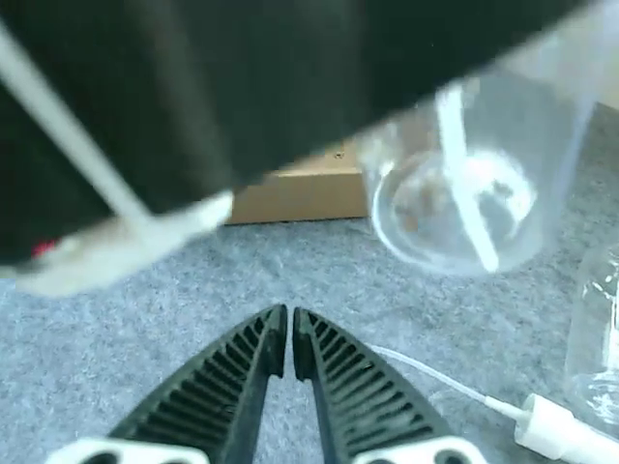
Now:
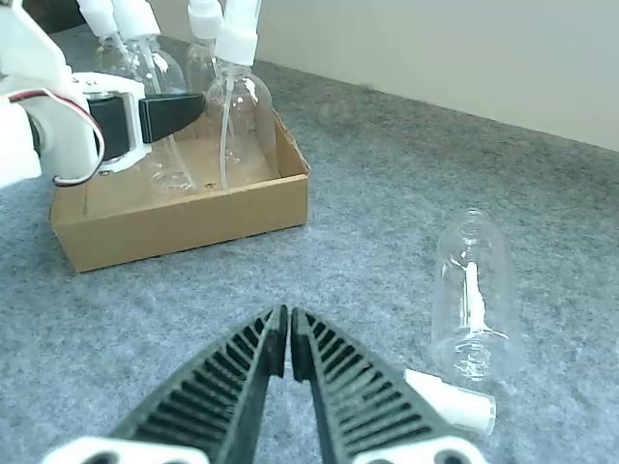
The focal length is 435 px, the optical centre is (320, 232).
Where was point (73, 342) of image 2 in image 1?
[207, 291]
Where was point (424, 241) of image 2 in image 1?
[560, 253]
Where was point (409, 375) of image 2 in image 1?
[538, 401]
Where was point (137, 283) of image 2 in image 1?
[266, 245]
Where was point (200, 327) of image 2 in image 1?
[322, 300]
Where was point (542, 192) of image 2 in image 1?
out of view
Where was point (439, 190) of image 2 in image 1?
[583, 199]
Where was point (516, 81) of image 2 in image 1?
out of view
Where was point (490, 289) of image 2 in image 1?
out of view
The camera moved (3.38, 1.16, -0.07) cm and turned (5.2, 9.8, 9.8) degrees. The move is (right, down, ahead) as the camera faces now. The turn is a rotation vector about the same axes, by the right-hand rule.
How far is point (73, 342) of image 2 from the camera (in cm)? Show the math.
Match in image 1: (207, 291)
Lens distortion: small
Without the rotation = (207, 291) rotated by (-5.2, -9.8, -9.8) degrees = (137, 363)
Parallax in x = 137 - 73 = 64 px
Pixels from centre = 137 - 320 = -183 px
Depth = (focal length * move right - pixels from centre * move ahead) / parallax = (435 * 3.38 - (-183) * (-0.07)) / 64 = (1470.3 - 12.81) / 64 = 1457.49 / 64 = 22.8 cm
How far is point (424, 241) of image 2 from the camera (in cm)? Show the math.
Match in image 1: (560, 253)
Lens distortion: small
Without the rotation = (560, 253) rotated by (-5.2, -9.8, -9.8) degrees = (475, 257)
Parallax in x = 475 - 424 = 51 px
Pixels from centre = 475 - 320 = 155 px
Depth = (focal length * move right - pixels from centre * move ahead) / parallax = (435 * 3.38 - 155 * (-0.07)) / 51 = (1470.3 - (-10.85)) / 51 = 1481.15 / 51 = 29.0 cm
